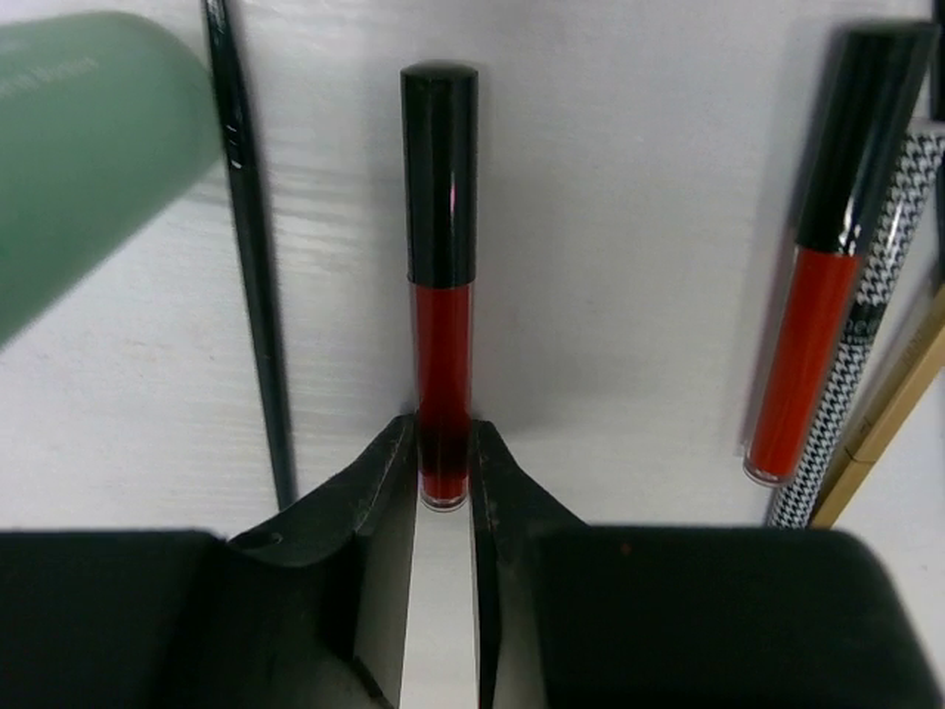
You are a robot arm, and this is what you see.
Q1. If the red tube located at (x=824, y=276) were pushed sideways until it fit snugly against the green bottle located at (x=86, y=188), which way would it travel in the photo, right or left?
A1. left

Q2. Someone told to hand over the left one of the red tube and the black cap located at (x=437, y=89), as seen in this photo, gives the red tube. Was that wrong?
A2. yes

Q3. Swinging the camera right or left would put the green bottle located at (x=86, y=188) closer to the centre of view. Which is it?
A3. left

